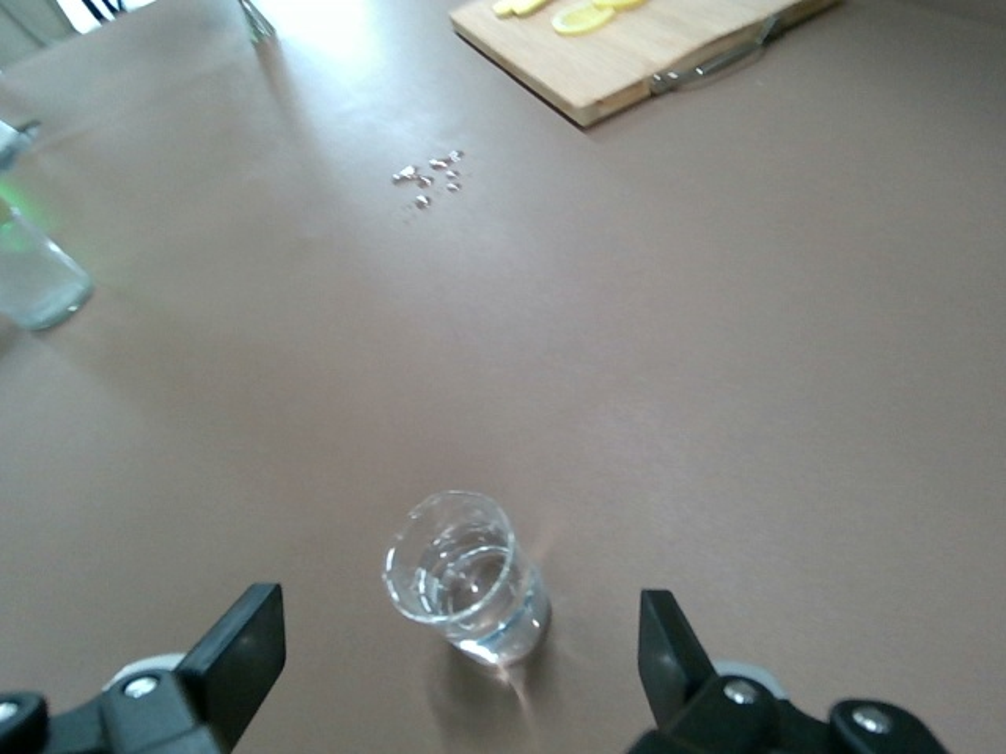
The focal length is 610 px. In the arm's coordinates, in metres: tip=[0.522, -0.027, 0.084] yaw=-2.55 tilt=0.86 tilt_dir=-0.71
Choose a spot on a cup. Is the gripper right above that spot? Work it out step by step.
Cup: at (462, 580)
Spot straight below the gripper: (550, 682)
Offset right in the image ≈ -0.031 m
Offset up in the image ≈ 0.039 m
Image right, in the arm's axes = (cos(yaw), sin(yaw)) = (cos(-2.55), sin(-2.55)) = (-0.830, -0.558)
Image up, in the arm's axes = (-sin(yaw), cos(yaw)) = (0.558, -0.830)
Move = offset right * image right + offset up * image up = -0.031 * (-0.830, -0.558) + 0.039 * (0.558, -0.830) = (0.047, -0.015) m
New position = tip + move = (0.522, -0.027) + (0.047, -0.015) = (0.569, -0.042) m
Length of the move = sqrt(0.047^2 + (-0.015)^2) = 0.049 m
Lined up (within 0.02 m)? 0.049 >= 0.02, so no
